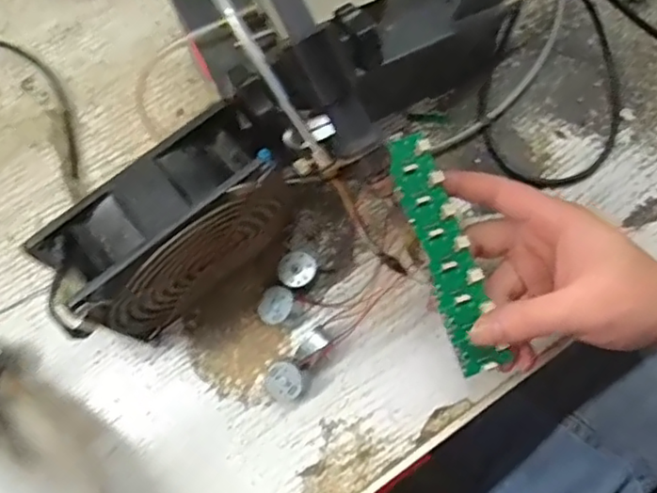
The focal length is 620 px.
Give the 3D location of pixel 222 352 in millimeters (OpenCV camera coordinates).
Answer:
(-66, 66, 382)

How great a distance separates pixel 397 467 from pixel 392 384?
4.8cm

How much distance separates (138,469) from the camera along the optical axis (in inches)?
14.36

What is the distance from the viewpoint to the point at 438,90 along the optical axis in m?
0.433

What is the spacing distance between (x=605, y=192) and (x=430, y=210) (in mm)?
140

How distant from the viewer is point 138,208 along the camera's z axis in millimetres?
285

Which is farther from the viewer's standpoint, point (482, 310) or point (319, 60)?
point (482, 310)

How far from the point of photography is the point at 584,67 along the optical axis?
17.00 inches

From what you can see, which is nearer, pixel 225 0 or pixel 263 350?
pixel 225 0

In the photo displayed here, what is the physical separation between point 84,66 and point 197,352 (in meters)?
0.223

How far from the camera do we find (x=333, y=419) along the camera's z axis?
0.369m

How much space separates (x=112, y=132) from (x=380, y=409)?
25.8cm

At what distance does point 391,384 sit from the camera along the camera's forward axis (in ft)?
1.232

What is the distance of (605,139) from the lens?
1.372 feet

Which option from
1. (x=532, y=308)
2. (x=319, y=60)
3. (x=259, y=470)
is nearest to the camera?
(x=319, y=60)

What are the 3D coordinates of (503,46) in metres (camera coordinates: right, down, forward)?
(0.124, -0.142, 0.439)

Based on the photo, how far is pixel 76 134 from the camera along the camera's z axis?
0.426 m

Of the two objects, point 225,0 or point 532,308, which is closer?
point 225,0

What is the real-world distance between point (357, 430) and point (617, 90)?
0.289m

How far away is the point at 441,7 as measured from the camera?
0.369 m

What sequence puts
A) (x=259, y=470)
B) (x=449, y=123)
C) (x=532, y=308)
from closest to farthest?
(x=532, y=308) → (x=259, y=470) → (x=449, y=123)

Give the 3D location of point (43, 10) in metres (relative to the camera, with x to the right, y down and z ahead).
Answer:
(-0.209, -0.173, 0.454)

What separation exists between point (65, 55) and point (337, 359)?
29.0 centimetres
